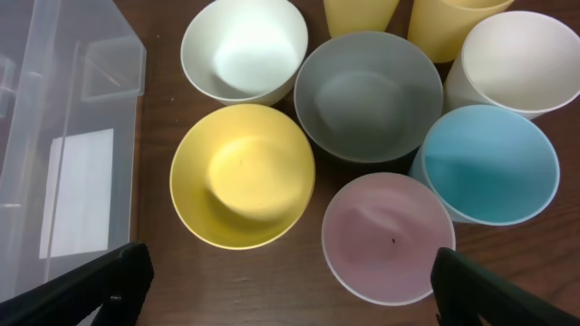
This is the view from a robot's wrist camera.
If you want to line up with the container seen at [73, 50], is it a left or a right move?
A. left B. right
A
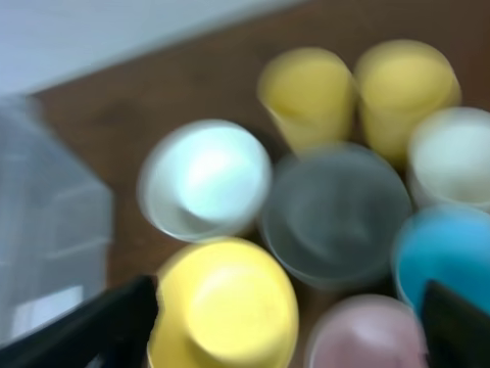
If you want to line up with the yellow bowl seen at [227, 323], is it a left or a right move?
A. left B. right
A
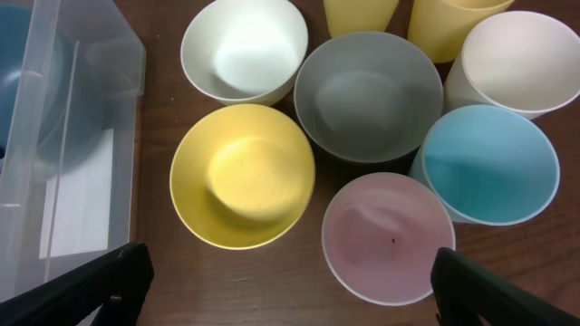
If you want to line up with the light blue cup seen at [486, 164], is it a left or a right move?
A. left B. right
B
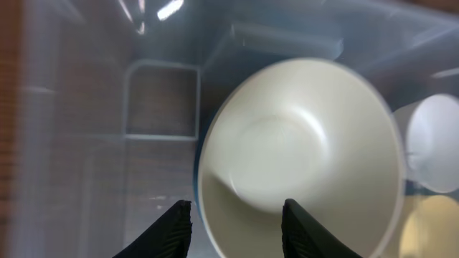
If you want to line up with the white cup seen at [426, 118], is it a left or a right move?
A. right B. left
A
